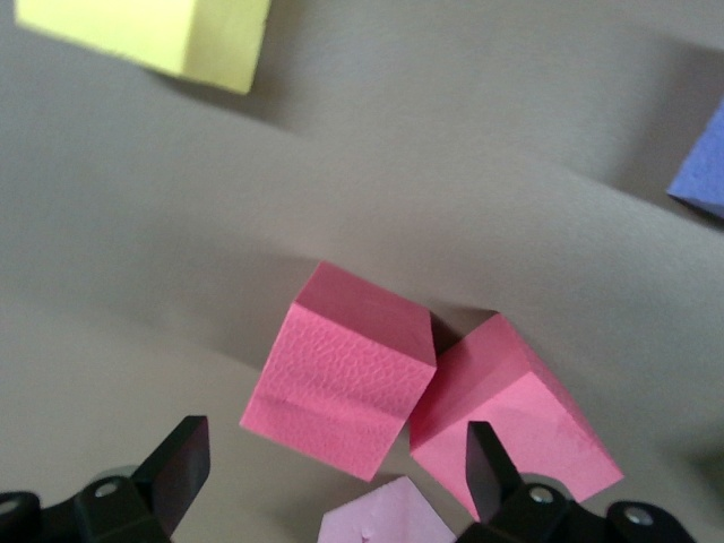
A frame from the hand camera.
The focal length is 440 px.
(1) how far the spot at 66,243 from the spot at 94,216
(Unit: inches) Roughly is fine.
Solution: 1 in
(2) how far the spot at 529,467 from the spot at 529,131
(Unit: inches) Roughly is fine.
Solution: 5 in
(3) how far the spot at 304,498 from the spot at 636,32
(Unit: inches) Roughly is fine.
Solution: 11 in
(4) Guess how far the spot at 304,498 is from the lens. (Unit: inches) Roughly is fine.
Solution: 10 in
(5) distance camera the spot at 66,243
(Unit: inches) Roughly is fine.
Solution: 9 in
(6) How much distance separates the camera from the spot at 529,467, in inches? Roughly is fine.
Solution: 7 in
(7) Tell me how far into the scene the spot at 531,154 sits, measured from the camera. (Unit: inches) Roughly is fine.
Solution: 8 in
